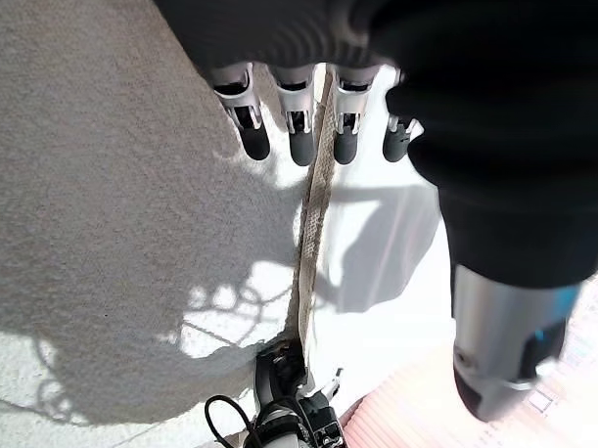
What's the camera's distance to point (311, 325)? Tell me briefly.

Point (311, 325) appears at a camera distance of 376 millimetres.

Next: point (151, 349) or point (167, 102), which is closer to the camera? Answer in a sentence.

Between point (151, 349) and point (167, 102), the one that comes first in depth is point (167, 102).

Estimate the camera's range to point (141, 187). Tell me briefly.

The picture puts point (141, 187) at a depth of 221 millimetres.

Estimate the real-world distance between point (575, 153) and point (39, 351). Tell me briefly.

The distance from point (575, 153) to point (39, 351) is 320 millimetres.

